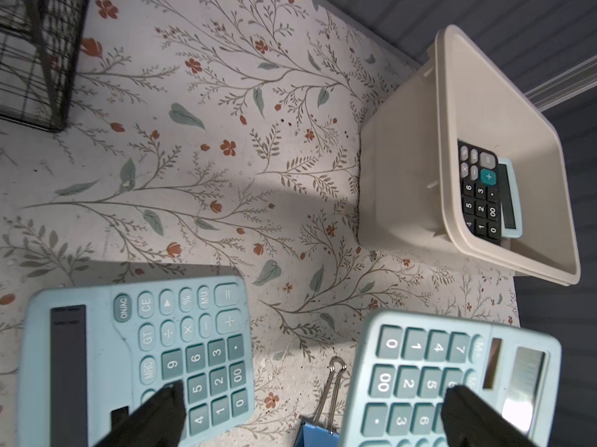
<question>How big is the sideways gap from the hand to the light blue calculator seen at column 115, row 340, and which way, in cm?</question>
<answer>13.2 cm left</answer>
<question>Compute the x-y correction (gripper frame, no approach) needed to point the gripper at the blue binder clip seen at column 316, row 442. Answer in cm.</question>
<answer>0.7 cm right, 19.0 cm down</answer>
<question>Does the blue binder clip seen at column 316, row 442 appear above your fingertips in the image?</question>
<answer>no</answer>
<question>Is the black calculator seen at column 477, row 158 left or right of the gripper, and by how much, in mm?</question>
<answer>204 mm right</answer>
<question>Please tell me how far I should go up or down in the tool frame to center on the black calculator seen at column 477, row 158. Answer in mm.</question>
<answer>25 mm up</answer>
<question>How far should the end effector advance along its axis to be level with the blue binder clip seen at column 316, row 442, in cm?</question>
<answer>9.2 cm</answer>
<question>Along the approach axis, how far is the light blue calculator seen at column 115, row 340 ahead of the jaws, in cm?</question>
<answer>7.6 cm</answer>
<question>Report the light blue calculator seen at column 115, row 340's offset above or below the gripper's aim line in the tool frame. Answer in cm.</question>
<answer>5.1 cm down</answer>
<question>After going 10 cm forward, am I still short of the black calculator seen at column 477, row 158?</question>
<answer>yes</answer>
